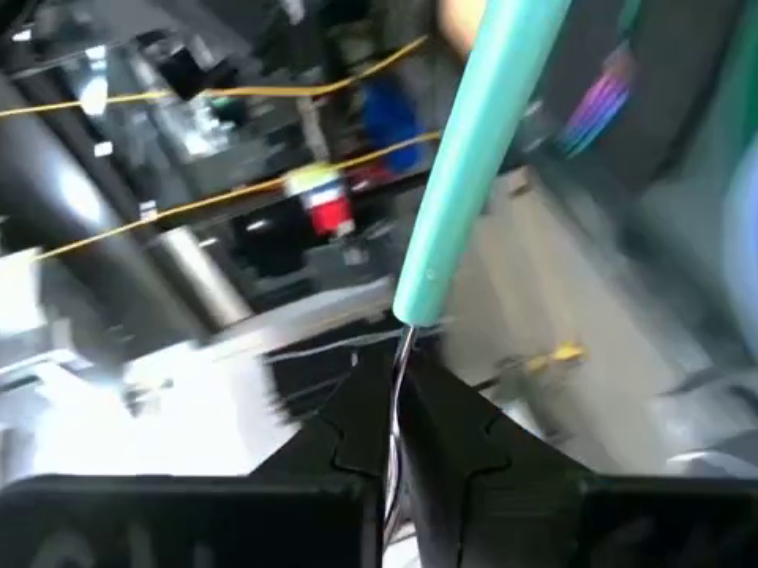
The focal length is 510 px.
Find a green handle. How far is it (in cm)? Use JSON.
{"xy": [518, 30], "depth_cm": 7.9}
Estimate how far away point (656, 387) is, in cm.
184.8
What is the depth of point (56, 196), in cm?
367.3
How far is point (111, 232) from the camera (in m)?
3.975
